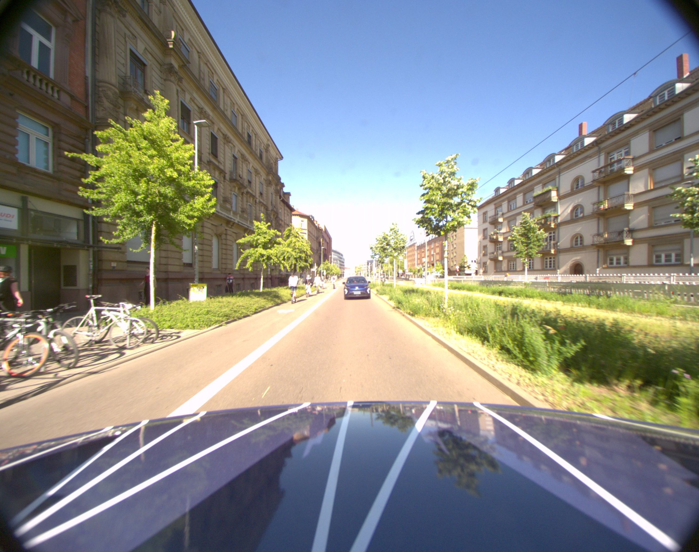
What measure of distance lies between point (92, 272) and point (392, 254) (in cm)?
1613

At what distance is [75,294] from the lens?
385 inches

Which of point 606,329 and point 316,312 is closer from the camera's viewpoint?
point 606,329

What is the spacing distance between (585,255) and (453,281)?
1359 centimetres

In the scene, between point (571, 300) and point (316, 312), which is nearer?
point (316, 312)

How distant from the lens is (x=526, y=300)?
15756mm

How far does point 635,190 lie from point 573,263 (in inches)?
338

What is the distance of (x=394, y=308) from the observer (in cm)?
1176

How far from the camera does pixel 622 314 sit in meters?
10.2

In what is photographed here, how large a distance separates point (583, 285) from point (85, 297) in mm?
25062

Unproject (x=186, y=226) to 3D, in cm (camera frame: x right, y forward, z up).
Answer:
(-533, 796, 169)

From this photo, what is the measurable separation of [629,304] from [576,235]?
2216 centimetres

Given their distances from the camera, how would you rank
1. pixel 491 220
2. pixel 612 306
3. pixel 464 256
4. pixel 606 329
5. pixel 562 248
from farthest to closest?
1. pixel 464 256
2. pixel 491 220
3. pixel 562 248
4. pixel 612 306
5. pixel 606 329

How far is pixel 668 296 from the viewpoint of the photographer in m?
10.7

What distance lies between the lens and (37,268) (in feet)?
29.9

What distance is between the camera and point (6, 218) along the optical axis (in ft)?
25.4

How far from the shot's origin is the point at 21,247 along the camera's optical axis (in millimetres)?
8093

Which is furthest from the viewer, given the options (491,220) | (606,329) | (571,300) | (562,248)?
(491,220)

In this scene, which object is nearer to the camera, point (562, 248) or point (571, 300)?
point (571, 300)

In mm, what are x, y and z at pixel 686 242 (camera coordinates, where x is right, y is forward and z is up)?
(24872, 18188, 2700)

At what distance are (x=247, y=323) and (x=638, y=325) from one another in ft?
44.3

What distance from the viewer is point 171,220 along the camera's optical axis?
823 centimetres

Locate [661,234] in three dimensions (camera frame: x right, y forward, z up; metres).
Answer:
(24.90, 19.67, 3.56)
